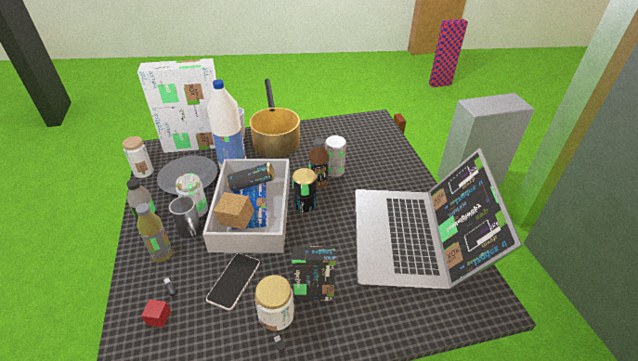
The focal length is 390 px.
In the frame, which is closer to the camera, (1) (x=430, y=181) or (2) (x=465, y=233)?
(2) (x=465, y=233)

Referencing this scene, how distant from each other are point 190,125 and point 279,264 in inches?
23.10

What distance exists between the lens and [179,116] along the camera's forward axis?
1.248 meters

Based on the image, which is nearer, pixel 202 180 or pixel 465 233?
pixel 465 233

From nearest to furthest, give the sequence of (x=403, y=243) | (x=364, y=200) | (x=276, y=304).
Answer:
(x=276, y=304) → (x=403, y=243) → (x=364, y=200)

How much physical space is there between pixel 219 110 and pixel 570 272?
1544mm

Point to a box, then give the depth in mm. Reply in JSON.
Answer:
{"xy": [314, 272], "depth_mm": 841}

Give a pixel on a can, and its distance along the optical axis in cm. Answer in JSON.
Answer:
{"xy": [336, 155], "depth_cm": 117.9}

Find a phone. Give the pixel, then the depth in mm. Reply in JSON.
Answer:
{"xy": [233, 281], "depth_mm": 947}

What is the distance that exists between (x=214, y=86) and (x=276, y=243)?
46.5 cm

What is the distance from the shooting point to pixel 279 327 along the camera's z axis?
851 mm

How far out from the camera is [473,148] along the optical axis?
193.5 centimetres

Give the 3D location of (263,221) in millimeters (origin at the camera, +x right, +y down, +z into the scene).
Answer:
(-154, 113, 1065)

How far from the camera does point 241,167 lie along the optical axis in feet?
3.960

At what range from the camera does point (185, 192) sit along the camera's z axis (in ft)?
3.409

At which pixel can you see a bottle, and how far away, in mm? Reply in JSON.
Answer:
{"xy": [225, 124], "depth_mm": 1117}

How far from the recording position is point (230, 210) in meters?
0.993

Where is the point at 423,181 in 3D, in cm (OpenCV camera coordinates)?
(33.4, 0.3, 123.4)

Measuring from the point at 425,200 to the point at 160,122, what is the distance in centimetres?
87.7

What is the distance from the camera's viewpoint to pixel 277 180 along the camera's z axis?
1.227 m

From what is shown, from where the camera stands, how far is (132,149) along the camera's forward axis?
45.48 inches
